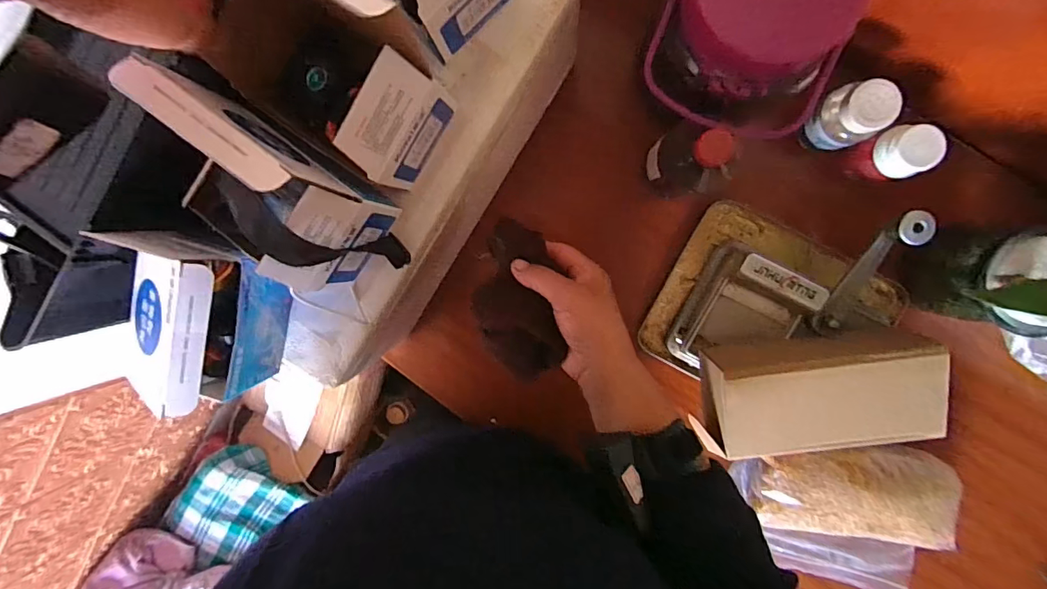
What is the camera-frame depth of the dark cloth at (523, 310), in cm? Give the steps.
Edge pixels: (515, 219), (521, 378)
Real size across the view ≈ 13.2 cm
Size in pixels = √((521 - 515)² + (378 - 219)²) = 159 px
Focal length ≈ 480 px
Depth = focal length · real size / size in pixels = 480 · 13.2 / 159 = 39.8 cm
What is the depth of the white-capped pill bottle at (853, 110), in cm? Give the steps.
Edge pixels: (803, 138), (902, 93)
Real size across the view ≈ 10.6 cm
Size in pixels = √((902 - 803)² + (138 - 93)²) = 109 px
Depth = focal length · real size / size in pixels = 480 · 10.6 / 109 = 46.7 cm
